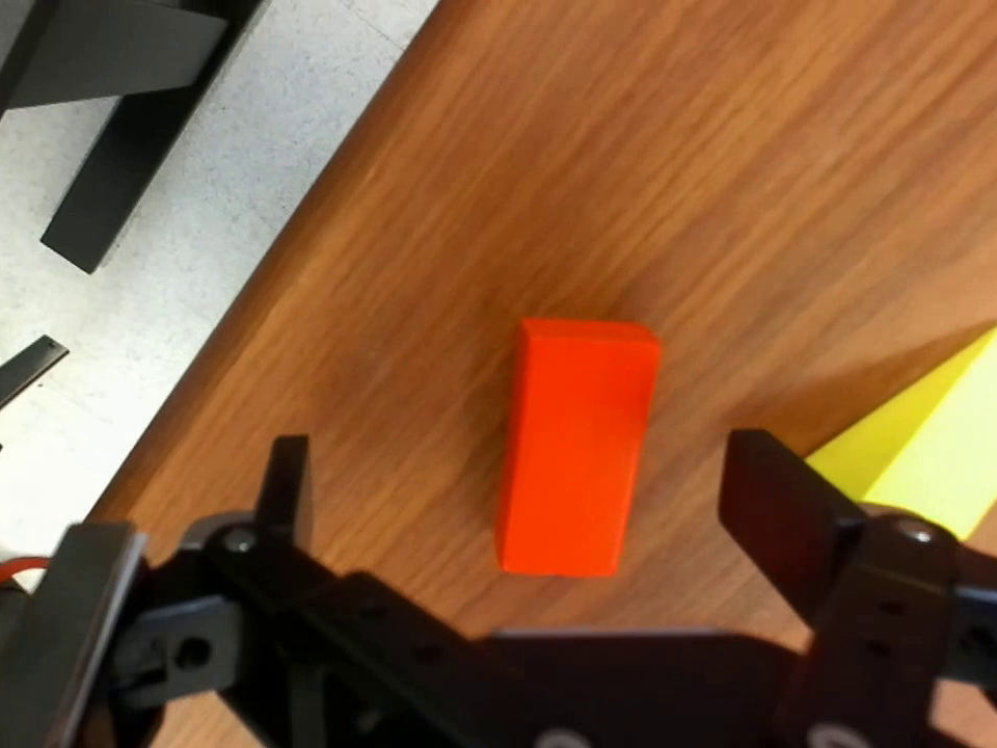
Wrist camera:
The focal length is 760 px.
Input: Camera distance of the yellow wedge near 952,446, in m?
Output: 0.170 m from the camera.
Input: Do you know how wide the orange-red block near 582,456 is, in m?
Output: It measures about 0.031 m.
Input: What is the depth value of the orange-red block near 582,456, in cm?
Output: Depth: 17.5 cm.
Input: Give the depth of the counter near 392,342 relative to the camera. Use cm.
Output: The depth is 18.2 cm.
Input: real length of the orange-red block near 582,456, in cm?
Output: Looks like 6.3 cm.
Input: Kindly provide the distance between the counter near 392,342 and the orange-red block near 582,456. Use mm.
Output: The distance is about 52 mm.
